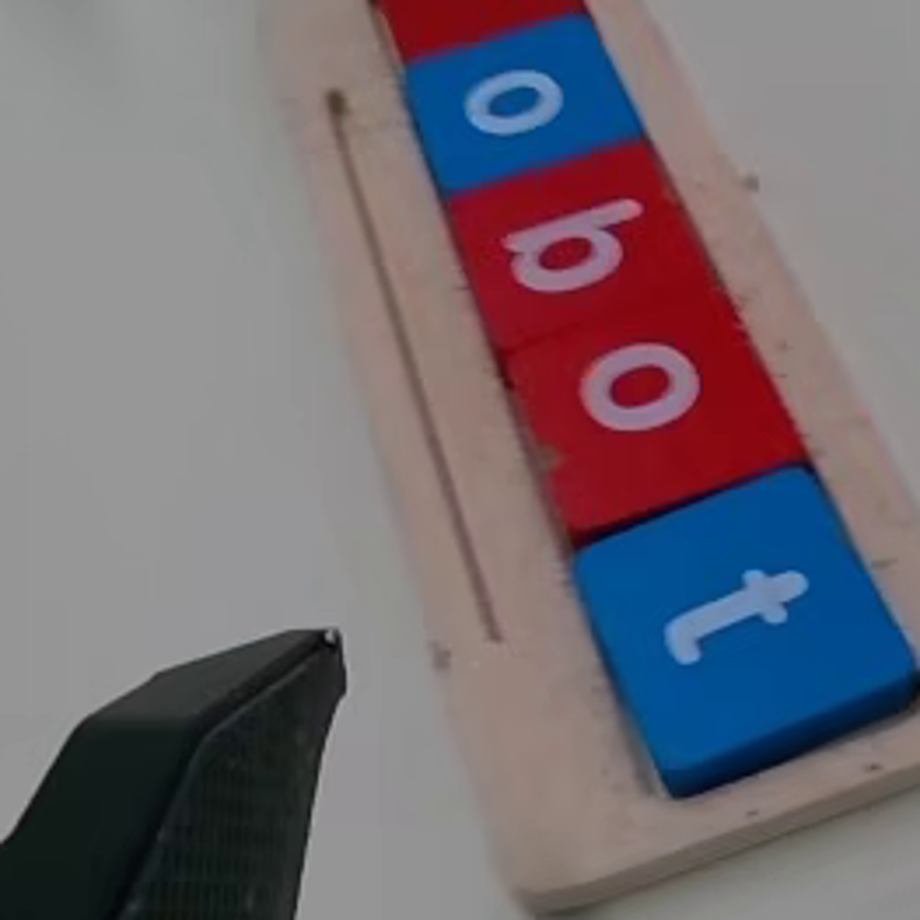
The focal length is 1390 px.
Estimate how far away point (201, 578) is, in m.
0.18
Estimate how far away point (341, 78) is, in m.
0.21
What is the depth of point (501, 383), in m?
0.18
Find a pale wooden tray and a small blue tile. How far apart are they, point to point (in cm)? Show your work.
Pale wooden tray: pixel (589, 827), depth ~ 15.0 cm
Small blue tile: pixel (753, 641), depth ~ 15.4 cm
Difference across the image ~ 2.7 cm
Depth difference = 15.4 - 15.0 = 0.4 cm
Straight-line distance = sqrt(difference across the image**2 + depth difference**2) = sqrt(2.7**2 + 0.4**2) = 2.7 cm
